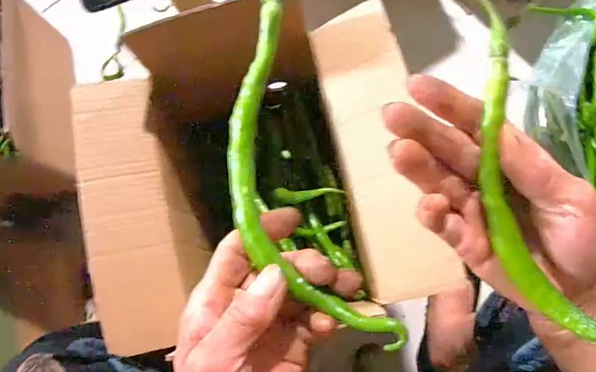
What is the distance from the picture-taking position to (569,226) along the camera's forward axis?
0.196 metres

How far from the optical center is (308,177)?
0.567 m

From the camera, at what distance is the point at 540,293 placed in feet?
0.665

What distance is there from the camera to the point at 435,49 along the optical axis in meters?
0.749

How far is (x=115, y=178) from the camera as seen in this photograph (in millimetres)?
416

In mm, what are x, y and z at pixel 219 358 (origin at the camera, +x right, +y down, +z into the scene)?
(-40, 85, 209)

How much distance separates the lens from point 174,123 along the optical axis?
17.99 inches

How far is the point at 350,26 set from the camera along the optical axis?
0.424 metres

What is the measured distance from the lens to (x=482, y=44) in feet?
2.444

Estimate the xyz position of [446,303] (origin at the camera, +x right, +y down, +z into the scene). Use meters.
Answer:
(0.210, 0.162, 0.587)

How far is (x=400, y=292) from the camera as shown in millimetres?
406
